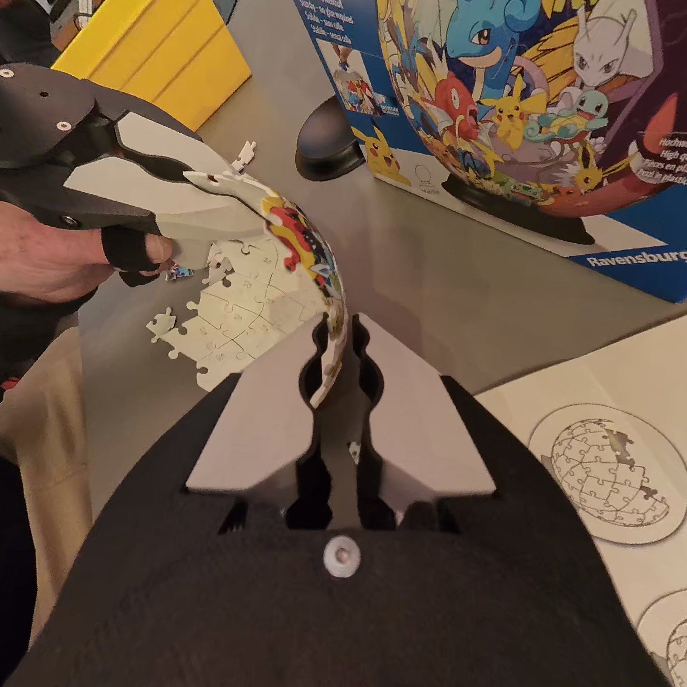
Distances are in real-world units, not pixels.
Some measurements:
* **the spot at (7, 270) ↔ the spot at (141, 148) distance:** 4 inches
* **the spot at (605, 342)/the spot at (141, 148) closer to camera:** the spot at (605, 342)
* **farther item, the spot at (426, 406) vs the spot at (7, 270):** the spot at (7, 270)
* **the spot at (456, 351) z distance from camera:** 6 inches
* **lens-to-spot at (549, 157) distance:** 5 inches
